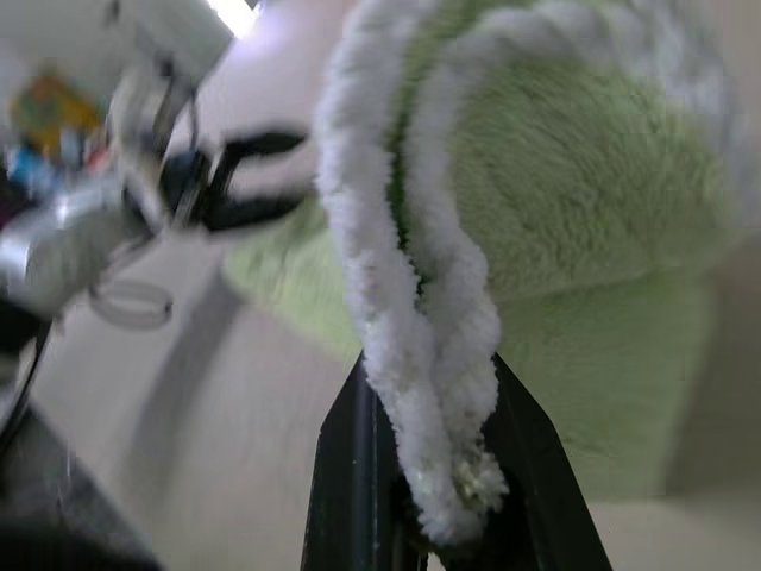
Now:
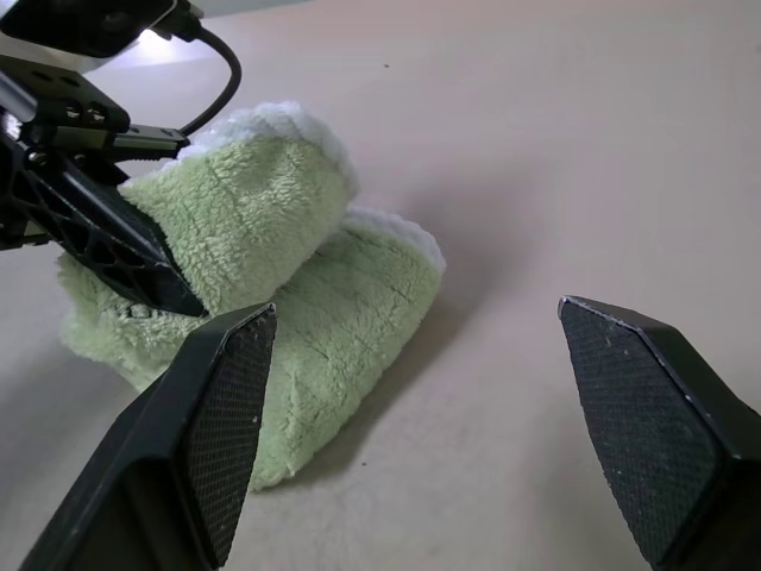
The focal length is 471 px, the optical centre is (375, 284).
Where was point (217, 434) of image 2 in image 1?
on the gripper
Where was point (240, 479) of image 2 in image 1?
on the gripper
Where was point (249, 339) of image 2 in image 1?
on the gripper
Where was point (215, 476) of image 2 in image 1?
on the gripper
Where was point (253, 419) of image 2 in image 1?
on the gripper
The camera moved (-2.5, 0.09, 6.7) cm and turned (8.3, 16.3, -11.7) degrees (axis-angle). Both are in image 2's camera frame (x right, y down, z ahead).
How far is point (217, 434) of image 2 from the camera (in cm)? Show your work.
Match in image 1: it moves with the camera, so can't triangulate
Depth by eye ≈ 6.8 cm
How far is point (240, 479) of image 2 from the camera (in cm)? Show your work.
Match in image 1: it moves with the camera, so can't triangulate
Depth by eye ≈ 7.8 cm
